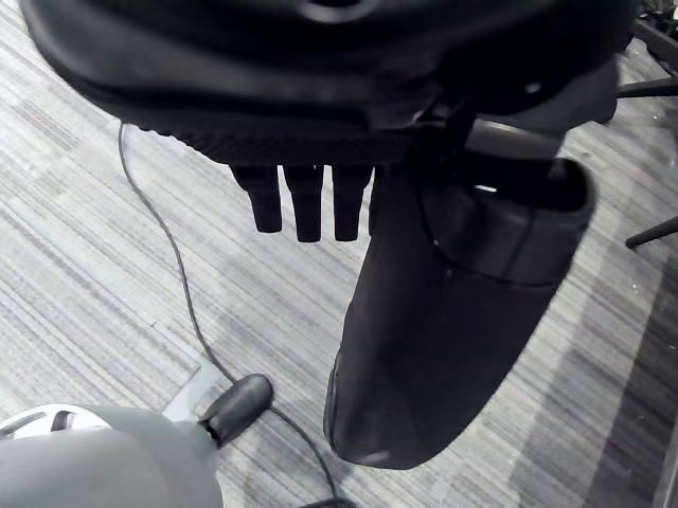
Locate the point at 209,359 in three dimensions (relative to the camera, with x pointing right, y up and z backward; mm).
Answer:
(-265, -170, -587)

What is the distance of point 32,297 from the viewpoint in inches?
22.58

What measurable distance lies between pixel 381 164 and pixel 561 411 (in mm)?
767

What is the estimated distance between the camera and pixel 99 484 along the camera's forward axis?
0.159 metres

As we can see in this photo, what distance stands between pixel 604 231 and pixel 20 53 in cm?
147.7

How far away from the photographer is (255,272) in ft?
2.123

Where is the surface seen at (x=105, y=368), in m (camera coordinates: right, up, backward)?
(-0.432, -0.178, -0.557)

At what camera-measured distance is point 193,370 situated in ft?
1.898

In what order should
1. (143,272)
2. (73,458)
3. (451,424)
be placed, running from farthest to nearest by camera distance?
1. (143,272)
2. (73,458)
3. (451,424)

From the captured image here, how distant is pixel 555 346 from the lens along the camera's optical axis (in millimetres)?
680

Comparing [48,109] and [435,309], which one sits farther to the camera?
[48,109]

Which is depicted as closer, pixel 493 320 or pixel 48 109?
pixel 493 320

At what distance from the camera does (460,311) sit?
0.208 feet

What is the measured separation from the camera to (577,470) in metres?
0.606

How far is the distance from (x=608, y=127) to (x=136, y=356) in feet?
4.298

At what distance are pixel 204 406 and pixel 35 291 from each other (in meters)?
0.375

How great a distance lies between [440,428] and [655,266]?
1011mm

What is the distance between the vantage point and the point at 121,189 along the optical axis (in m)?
0.664

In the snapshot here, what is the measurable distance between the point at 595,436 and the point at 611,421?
5.3cm

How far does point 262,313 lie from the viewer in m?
0.622

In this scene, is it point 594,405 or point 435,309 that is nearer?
point 435,309

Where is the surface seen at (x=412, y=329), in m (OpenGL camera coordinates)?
(0.013, -0.014, -0.070)

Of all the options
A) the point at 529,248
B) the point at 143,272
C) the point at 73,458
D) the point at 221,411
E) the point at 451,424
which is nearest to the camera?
the point at 529,248
